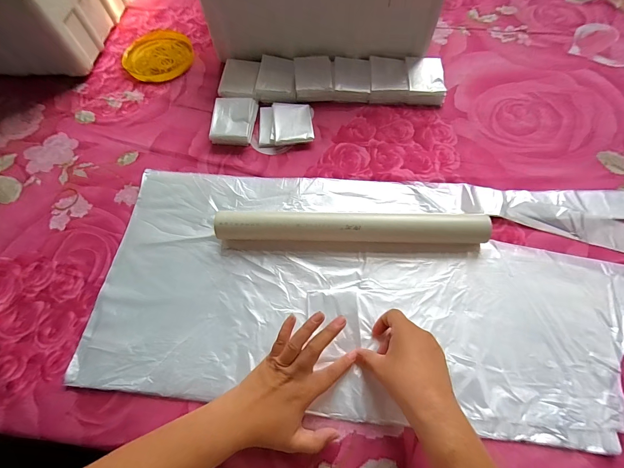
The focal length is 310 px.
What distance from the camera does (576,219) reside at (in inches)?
16.75

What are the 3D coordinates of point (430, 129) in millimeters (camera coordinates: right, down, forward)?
(197, -174, 515)

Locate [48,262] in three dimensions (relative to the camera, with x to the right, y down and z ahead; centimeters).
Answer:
(-37.3, 4.0, 44.0)

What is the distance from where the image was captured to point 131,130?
53.7cm

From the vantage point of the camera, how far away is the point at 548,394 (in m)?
0.34

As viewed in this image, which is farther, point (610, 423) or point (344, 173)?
point (344, 173)

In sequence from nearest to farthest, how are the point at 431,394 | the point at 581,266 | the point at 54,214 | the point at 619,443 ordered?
1. the point at 431,394
2. the point at 619,443
3. the point at 581,266
4. the point at 54,214

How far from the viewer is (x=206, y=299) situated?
16.03 inches

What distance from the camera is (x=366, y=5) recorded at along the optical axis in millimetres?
491

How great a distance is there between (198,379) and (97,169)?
375 mm

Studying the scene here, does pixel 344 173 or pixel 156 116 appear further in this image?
pixel 156 116

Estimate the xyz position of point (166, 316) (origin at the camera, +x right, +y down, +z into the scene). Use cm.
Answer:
(-18.8, 10.7, 40.2)

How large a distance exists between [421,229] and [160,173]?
40.5cm

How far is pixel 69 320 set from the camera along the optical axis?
0.41 m

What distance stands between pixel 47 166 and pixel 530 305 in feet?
2.42

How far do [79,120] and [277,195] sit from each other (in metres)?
0.39

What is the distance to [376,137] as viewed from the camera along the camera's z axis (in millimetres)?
513

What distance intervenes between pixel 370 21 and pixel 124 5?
53.0 cm

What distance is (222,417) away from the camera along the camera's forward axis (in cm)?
29.8

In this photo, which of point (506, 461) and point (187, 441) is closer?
point (187, 441)

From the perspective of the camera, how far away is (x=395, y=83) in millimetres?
531

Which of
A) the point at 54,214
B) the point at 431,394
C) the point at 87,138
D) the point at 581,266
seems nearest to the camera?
the point at 431,394

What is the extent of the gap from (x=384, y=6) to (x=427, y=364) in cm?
51.9
